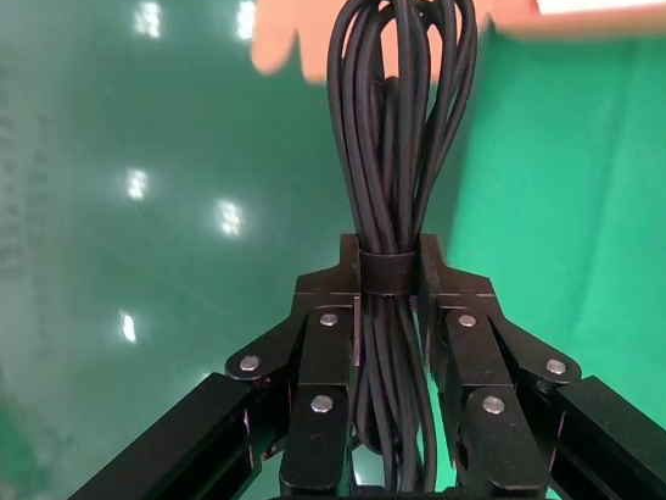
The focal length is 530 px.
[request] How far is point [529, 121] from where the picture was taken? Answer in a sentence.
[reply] It's roughly 36.9 cm from the lens.
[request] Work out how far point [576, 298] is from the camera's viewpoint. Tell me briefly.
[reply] 36.8 cm from the camera.
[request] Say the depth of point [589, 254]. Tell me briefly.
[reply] Roughly 35.8 cm from the viewpoint.
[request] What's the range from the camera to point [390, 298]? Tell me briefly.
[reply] Roughly 15.7 cm from the viewpoint.
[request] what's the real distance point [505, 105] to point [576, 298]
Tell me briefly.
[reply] Straight line: 14.7 cm.
